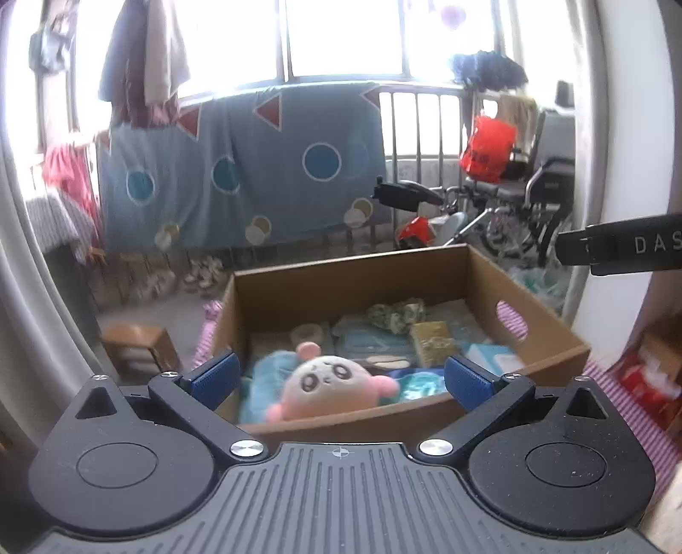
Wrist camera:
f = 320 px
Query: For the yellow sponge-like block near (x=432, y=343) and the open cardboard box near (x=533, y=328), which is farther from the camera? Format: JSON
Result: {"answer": "yellow sponge-like block"}
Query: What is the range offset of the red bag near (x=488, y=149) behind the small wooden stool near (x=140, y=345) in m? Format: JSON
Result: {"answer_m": 0.30}
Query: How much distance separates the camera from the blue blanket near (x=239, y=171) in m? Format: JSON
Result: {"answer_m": 1.54}
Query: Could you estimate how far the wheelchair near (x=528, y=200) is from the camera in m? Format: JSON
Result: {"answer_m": 1.05}
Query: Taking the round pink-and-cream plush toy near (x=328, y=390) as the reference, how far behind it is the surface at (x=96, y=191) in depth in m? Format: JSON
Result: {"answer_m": 1.14}
